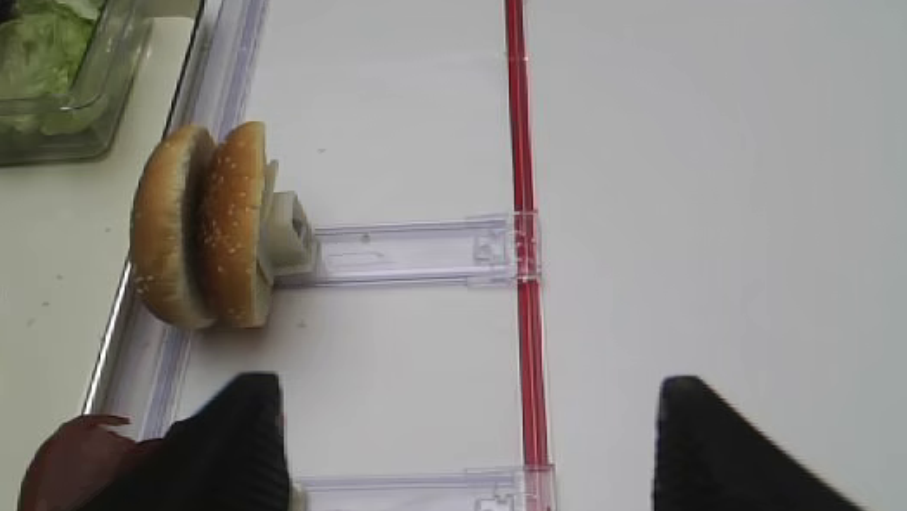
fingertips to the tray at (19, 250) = 39 centimeters
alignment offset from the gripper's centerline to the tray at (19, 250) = 23 centimeters to the left and 11 centimeters down
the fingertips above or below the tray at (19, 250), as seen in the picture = below
